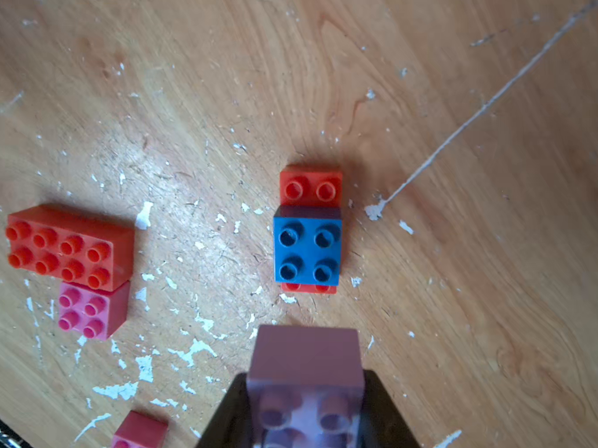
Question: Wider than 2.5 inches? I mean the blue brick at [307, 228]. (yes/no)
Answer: No.

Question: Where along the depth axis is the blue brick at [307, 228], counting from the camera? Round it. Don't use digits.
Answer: Five inches.

